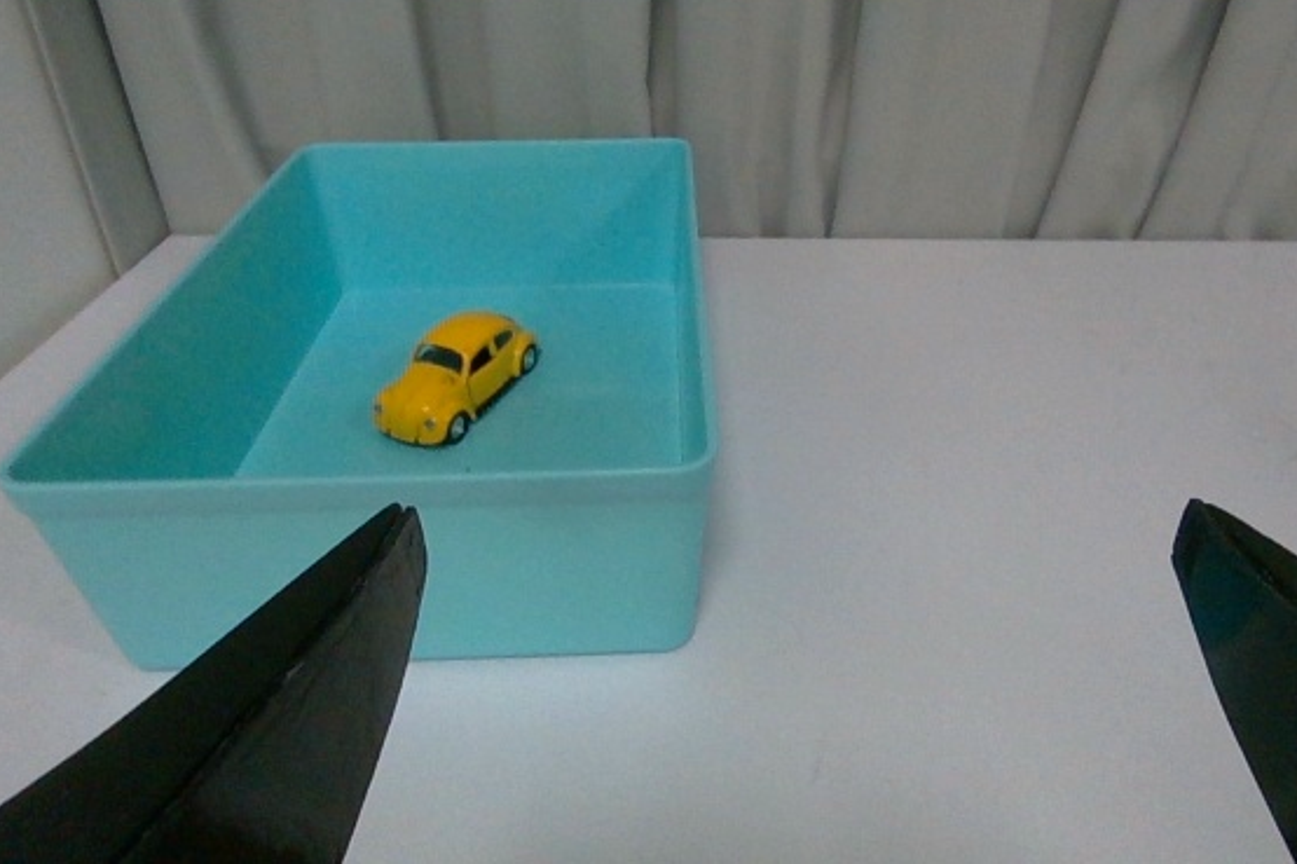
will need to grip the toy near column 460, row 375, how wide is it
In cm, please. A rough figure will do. 5 cm
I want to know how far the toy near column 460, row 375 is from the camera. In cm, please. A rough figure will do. 48 cm
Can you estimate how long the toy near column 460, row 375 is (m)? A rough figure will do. 0.09 m
